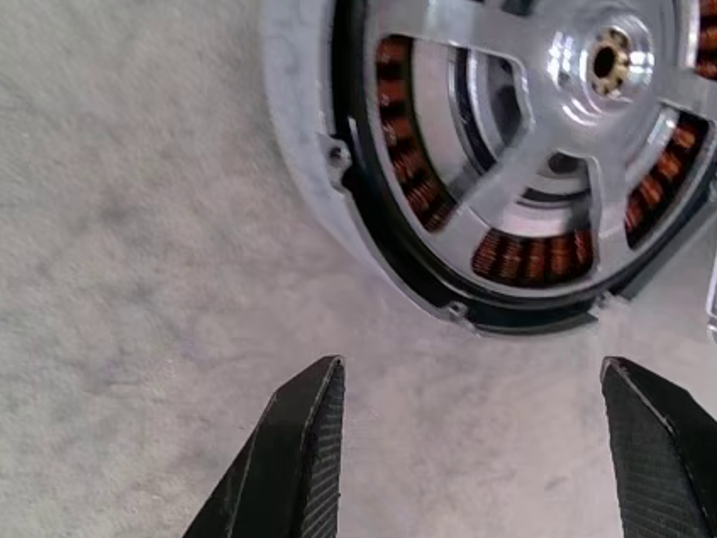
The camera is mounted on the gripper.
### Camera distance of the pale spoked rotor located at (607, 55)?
Roughly 0.118 m from the viewpoint.

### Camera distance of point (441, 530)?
Roughly 0.175 m from the viewpoint.

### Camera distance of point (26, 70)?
Roughly 0.100 m from the viewpoint.

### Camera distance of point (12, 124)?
Roughly 0.102 m from the viewpoint.

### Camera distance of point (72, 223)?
Roughly 0.111 m from the viewpoint.

